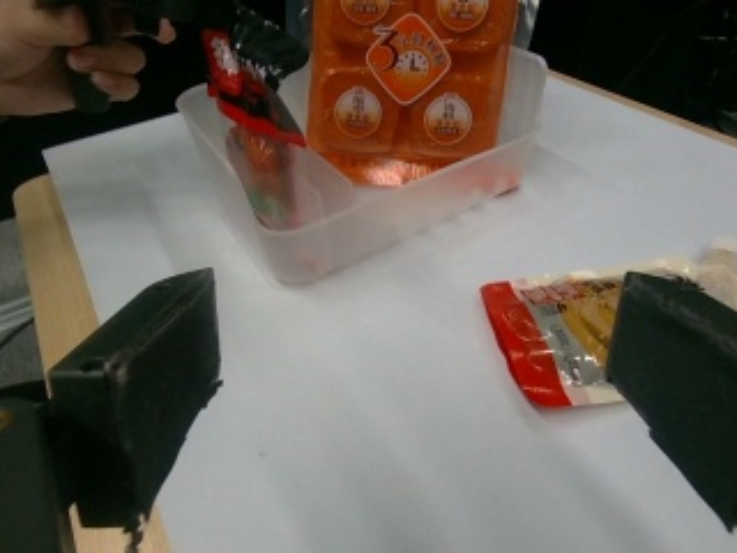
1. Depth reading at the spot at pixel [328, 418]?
0.256 metres
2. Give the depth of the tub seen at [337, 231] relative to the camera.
0.307 metres
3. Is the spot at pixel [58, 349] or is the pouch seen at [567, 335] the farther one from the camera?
the spot at pixel [58, 349]
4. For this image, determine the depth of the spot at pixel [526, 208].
0.377 metres
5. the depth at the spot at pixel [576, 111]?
0.486 metres
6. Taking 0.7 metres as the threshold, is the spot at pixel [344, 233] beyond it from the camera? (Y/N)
N
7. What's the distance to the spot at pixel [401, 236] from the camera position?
0.351 metres
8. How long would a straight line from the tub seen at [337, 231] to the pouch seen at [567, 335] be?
0.143 metres
